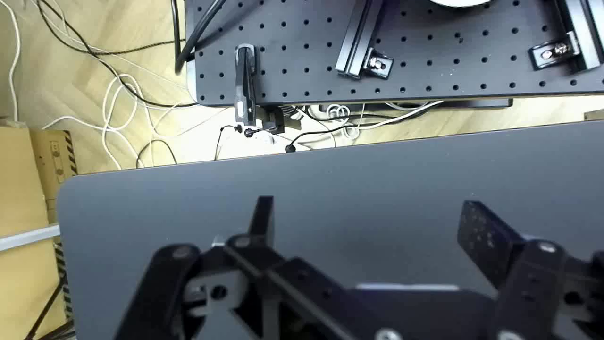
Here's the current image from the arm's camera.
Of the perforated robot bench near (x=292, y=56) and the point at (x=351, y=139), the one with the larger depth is the point at (x=351, y=139).
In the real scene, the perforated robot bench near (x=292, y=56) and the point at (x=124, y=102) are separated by 125 cm, point to point.
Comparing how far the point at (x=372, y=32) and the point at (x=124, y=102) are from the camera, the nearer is the point at (x=372, y=32).
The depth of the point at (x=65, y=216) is 59 cm.
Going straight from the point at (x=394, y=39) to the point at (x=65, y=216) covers 60 cm.
